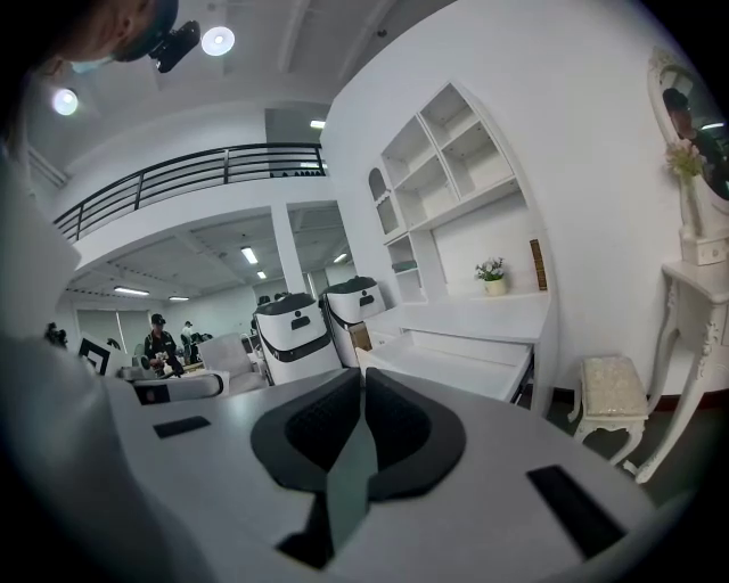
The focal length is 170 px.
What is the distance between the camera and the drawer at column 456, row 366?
55.9 cm.

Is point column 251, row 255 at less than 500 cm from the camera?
yes

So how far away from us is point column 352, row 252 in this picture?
Roughly 246.0 cm.

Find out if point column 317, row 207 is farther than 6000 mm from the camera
no

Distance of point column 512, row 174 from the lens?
Looks like 49.2 cm.

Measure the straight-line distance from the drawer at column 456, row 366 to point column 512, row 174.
About 78.6 cm.

